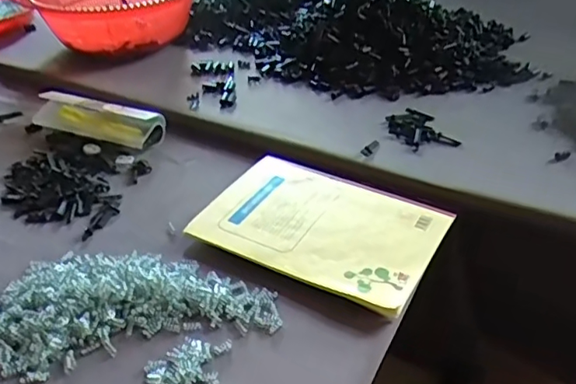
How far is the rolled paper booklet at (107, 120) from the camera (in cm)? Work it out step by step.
Opposite edges: (37, 111), (164, 137)
Physical span ≈ 14.9 cm
Span in pixels = √((164 - 37)² + (137 - 111)²) = 130 px
Focal length ≈ 570 px
Depth = focal length × physical span / span in pixels = 570 × 14.9 / 130 = 65.3 cm
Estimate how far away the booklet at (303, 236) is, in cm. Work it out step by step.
Opposite edges: (225, 188), (426, 269)
Physical span ≈ 19.6 cm
Span in pixels = √((426 - 225)² + (269 - 188)²) = 217 px
Depth = focal length × physical span / span in pixels = 570 × 19.6 / 217 = 51.5 cm
